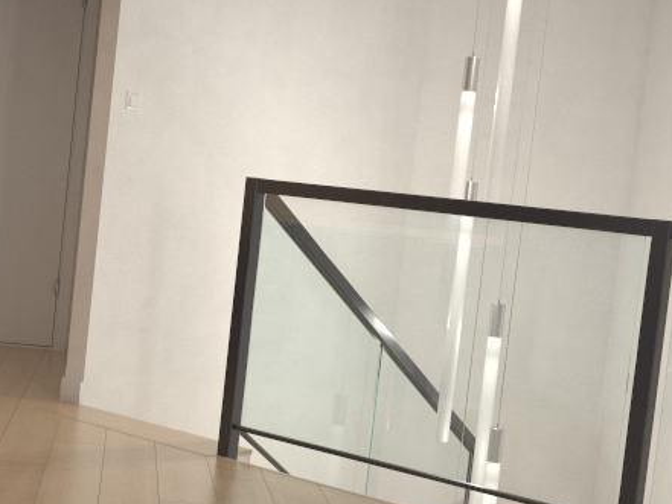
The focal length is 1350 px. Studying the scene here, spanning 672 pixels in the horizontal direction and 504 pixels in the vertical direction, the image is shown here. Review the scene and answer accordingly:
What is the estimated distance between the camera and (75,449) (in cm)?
464

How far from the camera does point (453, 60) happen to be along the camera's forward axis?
287 inches

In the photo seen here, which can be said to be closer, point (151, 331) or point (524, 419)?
point (524, 419)

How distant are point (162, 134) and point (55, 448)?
163 cm

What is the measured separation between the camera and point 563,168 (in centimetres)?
742

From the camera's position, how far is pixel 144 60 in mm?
5599

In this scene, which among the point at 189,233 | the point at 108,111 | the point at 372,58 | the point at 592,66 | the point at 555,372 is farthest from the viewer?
the point at 592,66

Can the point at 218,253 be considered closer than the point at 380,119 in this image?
Yes

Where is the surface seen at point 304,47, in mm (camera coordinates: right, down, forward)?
(-153, -970, 6438)

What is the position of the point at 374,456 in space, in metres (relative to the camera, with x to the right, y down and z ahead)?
(0.12, 0.67, 4.45)

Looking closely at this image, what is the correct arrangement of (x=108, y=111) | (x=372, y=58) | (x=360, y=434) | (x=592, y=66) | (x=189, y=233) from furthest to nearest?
(x=592, y=66) → (x=372, y=58) → (x=189, y=233) → (x=108, y=111) → (x=360, y=434)

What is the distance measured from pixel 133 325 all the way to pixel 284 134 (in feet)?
4.12

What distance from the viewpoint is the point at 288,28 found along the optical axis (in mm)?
6328

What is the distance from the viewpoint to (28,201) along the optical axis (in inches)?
276

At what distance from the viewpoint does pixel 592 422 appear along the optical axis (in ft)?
13.1

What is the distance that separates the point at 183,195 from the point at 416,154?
5.95ft

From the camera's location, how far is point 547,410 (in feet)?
13.4

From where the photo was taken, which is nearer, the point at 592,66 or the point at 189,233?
the point at 189,233

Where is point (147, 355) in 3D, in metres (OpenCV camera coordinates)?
(-0.82, 0.45, 5.81)

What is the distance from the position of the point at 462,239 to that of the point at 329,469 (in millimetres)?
1466

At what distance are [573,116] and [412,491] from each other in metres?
2.55

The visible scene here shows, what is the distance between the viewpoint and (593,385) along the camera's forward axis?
400cm

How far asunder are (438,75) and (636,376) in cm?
365
